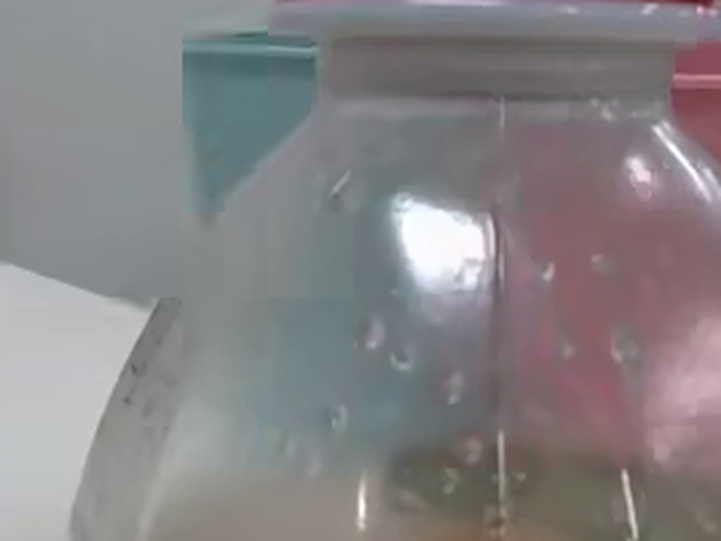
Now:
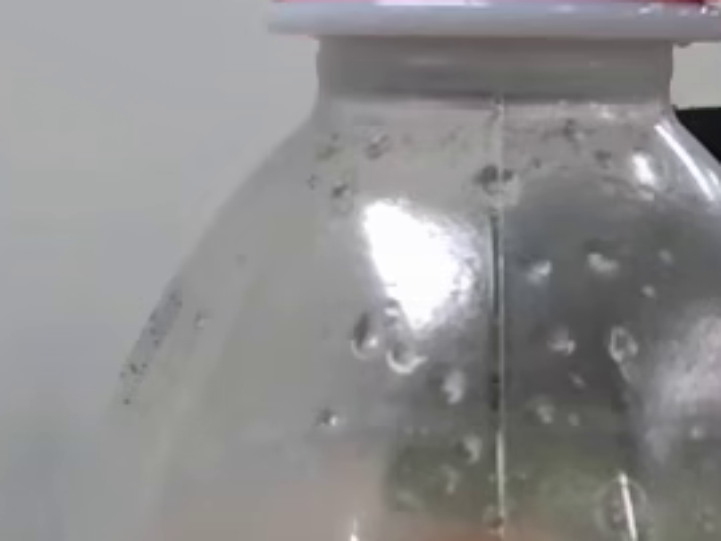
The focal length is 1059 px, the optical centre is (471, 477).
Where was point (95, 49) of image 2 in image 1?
out of view
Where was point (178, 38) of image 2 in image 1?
out of view
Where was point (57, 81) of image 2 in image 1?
out of view
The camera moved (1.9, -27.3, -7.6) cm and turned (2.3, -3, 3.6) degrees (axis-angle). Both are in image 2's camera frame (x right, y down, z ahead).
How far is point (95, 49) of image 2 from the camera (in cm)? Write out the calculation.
Same point in image 1: out of view, so can't triangulate
Estimated depth ≈ 151.0 cm
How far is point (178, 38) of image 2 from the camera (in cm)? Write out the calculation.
Same point in image 1: out of view, so can't triangulate
Estimated depth ≈ 160.8 cm
